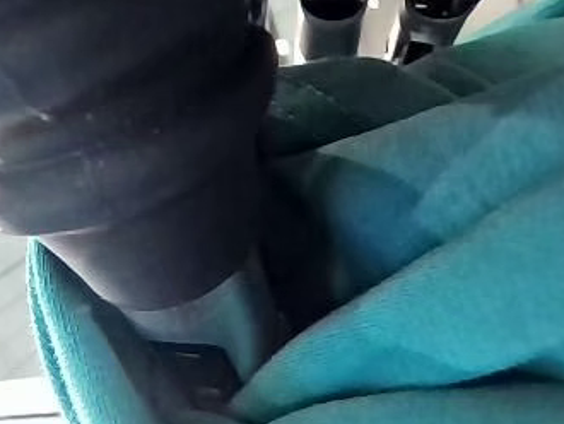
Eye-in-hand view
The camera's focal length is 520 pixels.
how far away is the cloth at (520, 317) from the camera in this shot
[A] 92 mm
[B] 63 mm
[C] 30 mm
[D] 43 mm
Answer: [B] 63 mm
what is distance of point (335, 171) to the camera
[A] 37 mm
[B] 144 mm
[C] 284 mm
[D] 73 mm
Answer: [D] 73 mm
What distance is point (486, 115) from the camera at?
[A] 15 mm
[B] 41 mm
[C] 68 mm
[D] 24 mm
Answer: [C] 68 mm
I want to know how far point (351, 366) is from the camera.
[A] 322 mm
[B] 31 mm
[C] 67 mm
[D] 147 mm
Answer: [C] 67 mm
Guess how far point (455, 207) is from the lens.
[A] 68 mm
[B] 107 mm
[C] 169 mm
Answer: [A] 68 mm
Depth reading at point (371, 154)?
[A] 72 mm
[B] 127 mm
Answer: [A] 72 mm
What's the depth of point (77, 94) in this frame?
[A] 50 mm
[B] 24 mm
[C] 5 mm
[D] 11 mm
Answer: [A] 50 mm
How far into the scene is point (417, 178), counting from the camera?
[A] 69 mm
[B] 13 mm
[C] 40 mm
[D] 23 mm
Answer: [A] 69 mm
